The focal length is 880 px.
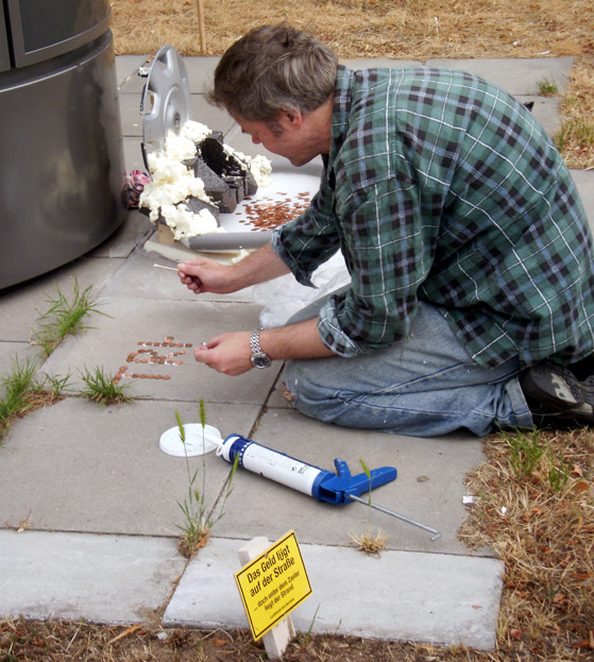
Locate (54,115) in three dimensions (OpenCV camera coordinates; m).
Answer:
(-1.00, -0.89, 3.63)

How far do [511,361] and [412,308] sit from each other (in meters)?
0.43

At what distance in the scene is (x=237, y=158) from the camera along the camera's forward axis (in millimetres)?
4523

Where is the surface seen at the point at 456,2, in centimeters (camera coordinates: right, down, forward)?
(156, -320, 855)

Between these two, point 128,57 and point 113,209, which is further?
point 128,57

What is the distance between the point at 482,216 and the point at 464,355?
0.47m

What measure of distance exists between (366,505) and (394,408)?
400 mm

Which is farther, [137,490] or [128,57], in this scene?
[128,57]

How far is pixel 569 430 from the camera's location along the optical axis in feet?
9.08

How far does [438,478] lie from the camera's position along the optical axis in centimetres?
260

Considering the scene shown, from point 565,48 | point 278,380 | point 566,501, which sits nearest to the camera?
point 566,501

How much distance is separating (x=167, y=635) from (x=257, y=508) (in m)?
0.53

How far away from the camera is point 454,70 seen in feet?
8.66

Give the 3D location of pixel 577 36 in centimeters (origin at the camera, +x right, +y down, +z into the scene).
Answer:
(242, -254, 755)

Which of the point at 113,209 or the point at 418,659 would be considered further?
the point at 113,209

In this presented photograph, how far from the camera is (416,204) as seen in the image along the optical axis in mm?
2379

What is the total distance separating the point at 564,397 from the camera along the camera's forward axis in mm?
2633

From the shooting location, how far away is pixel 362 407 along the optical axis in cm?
280

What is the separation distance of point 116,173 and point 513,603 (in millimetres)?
2936

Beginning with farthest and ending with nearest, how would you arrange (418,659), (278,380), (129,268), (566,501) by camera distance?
(129,268), (278,380), (566,501), (418,659)

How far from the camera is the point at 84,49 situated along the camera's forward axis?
3.81 meters

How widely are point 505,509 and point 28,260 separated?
2.33 meters

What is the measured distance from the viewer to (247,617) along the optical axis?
1.97 metres
